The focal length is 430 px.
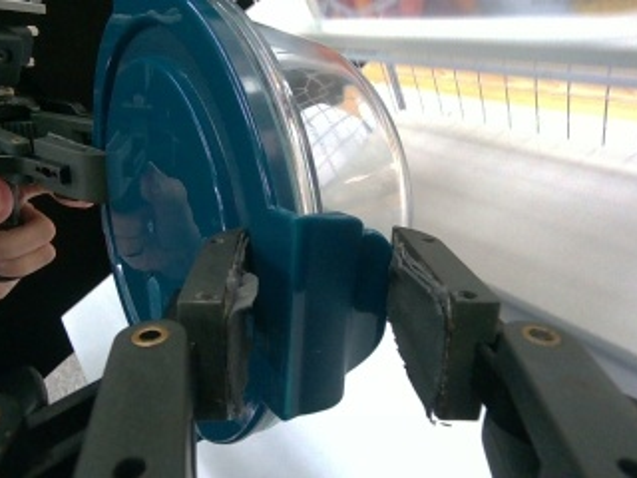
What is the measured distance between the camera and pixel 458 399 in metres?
0.078

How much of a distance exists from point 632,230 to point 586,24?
0.674 feet

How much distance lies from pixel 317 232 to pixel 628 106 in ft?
1.320

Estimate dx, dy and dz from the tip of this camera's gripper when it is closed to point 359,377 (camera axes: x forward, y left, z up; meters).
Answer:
(0.216, -0.031, -0.097)

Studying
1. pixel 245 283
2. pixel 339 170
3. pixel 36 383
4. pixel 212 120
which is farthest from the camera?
pixel 36 383

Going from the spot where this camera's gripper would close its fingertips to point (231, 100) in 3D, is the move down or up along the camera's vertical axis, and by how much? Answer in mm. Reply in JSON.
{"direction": "up", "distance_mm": 37}

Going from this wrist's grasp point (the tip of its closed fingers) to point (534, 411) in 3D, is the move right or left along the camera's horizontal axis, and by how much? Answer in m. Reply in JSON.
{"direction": "right", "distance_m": 0.029}

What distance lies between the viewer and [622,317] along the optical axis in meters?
0.274

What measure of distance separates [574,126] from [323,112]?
1.099 ft

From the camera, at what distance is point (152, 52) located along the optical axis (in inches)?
5.65

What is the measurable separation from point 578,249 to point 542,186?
66mm

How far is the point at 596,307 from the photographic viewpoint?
0.928ft

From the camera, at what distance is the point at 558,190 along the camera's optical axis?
348 millimetres

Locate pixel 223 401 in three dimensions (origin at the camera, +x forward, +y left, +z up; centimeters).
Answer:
(7.2, 1.6, -2.7)

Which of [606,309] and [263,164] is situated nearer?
[263,164]

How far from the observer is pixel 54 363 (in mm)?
1311

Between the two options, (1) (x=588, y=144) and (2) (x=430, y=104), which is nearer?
(1) (x=588, y=144)

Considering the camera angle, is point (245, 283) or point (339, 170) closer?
point (245, 283)

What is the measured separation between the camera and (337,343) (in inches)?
3.76

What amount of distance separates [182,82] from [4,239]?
19.0 centimetres

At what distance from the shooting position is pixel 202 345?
0.070m

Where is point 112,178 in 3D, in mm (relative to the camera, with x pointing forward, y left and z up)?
(192, 95, 28)

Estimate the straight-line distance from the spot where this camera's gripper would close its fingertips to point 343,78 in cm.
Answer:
7.9

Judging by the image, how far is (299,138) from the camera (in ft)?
0.318

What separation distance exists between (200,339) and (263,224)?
0.030m

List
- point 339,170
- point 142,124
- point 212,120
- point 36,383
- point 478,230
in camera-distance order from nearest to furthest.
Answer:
point 212,120 < point 339,170 < point 142,124 < point 478,230 < point 36,383

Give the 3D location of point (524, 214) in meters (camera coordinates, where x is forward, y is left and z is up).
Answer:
(0.346, -0.157, 0.019)
